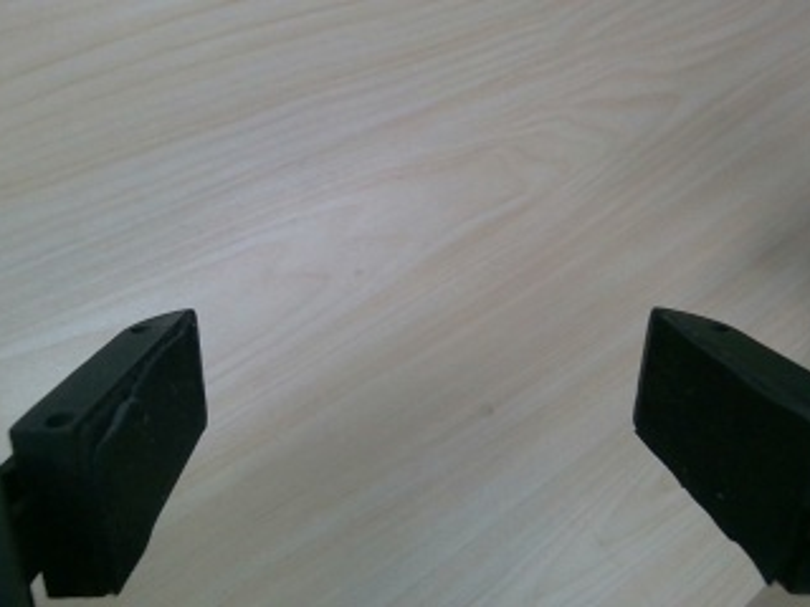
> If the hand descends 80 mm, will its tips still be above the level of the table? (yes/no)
yes
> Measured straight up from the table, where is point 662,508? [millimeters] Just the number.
0
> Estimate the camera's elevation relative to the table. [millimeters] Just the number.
229
